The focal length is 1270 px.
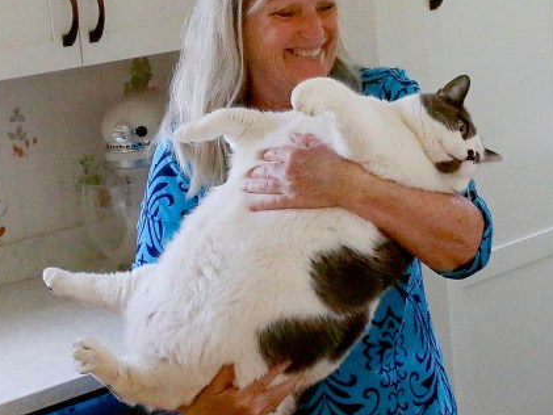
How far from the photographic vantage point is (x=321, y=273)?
4.48 ft

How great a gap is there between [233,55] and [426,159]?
0.33 m

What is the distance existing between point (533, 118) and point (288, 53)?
125 cm

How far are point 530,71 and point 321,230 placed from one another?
1503 millimetres

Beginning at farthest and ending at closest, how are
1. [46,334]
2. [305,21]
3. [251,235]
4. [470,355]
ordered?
1. [470,355]
2. [46,334]
3. [305,21]
4. [251,235]

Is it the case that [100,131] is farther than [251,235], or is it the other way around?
[100,131]

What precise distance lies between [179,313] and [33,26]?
1.03m

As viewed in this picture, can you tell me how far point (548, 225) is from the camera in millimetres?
2824

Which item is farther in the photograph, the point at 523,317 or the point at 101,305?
the point at 523,317

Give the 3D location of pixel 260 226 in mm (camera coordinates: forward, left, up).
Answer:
(1370, 17, -21)

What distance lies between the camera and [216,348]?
1343 mm

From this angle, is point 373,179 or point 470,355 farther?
point 470,355

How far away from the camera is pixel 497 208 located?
8.83 ft

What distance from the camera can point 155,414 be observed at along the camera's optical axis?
7.03 ft

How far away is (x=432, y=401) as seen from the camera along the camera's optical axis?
1626mm

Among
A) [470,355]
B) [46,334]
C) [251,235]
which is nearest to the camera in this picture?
[251,235]

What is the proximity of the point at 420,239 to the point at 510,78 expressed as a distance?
52.5 inches

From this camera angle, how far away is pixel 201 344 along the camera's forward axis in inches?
53.0

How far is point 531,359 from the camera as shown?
2804 mm

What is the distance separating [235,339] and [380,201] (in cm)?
23

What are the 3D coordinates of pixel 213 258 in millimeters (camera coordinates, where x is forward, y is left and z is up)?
(1364, 68, -54)

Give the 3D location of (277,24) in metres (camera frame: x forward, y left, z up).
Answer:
(1.64, 0.00, 0.24)

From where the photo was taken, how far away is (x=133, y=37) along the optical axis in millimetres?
2382
